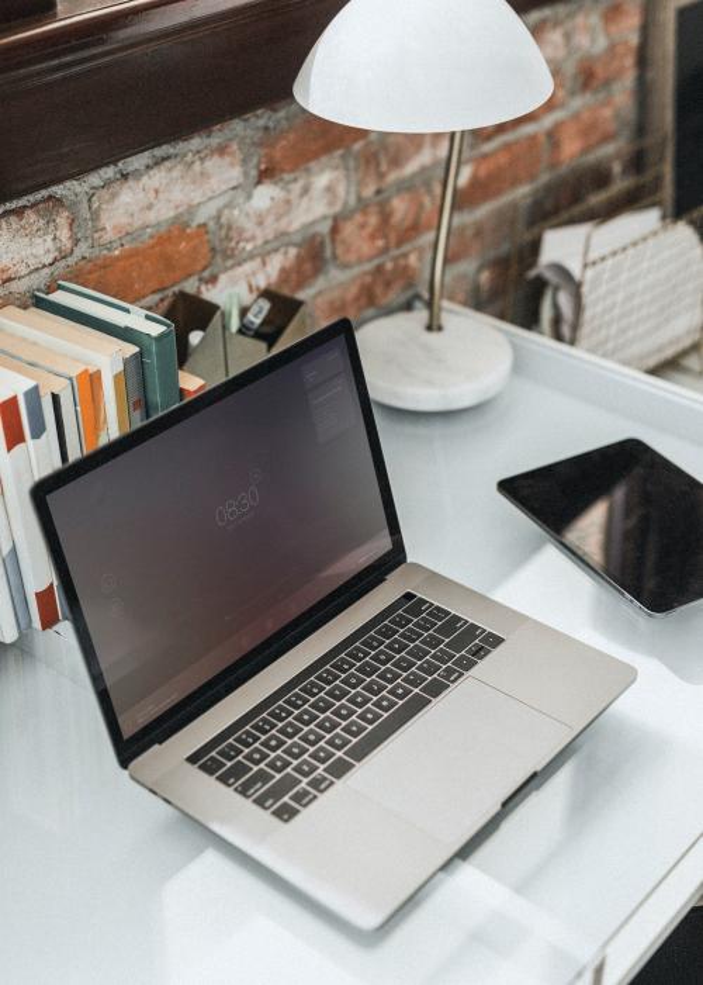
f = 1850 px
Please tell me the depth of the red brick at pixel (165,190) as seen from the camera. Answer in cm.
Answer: 181.8 cm.
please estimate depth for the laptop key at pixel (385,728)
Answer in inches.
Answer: 59.1 in.
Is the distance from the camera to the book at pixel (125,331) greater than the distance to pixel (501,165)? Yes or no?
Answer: No.
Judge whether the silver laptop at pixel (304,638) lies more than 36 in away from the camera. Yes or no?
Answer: Yes.
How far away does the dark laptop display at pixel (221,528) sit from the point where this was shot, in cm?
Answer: 154.0 cm.
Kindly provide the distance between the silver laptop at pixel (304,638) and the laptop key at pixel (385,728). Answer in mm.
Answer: 131 mm.
